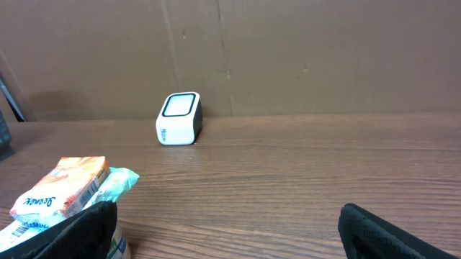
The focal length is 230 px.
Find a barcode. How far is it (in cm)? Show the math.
Position in the image: (91, 190)
Opposite edges: (80, 203), (97, 183)
Size in pixels = sqrt((97 - 80)^2 + (203 - 183)^2) = 26 px
True size: about 2.5 cm
Distance from the camera = focal length * true size / size in pixels = 230 * 2.5 / 26 = 22.1 cm
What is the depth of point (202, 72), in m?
0.623
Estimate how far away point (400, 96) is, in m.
0.537
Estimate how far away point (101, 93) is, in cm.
74.5
